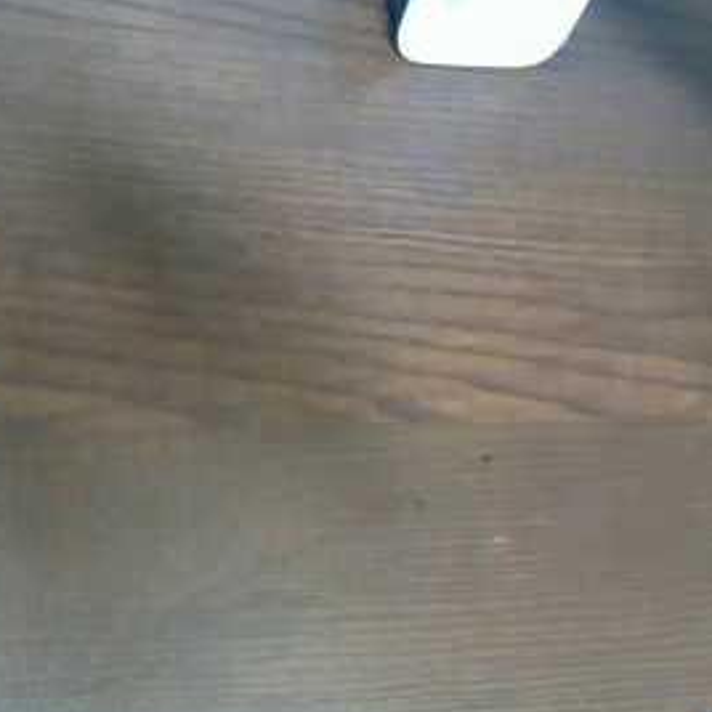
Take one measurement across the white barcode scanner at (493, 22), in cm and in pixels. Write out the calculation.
Physical span ≈ 8.9 cm
Edge pixels: (394, 22), (575, 22)
Apparent span = 575 - 394 = 181 px
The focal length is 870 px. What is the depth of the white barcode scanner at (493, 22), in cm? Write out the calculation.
Distance = focal length × physical span / apparent span = 870 × 8.9 / 181 = 42.8 cm
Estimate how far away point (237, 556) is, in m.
0.35
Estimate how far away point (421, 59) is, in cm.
42.7
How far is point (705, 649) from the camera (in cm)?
38.1
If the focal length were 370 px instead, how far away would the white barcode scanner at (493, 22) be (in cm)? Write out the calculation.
Distance = focal length × physical span / apparent span = 370 × 8.9 / 181 = 18.2 cm
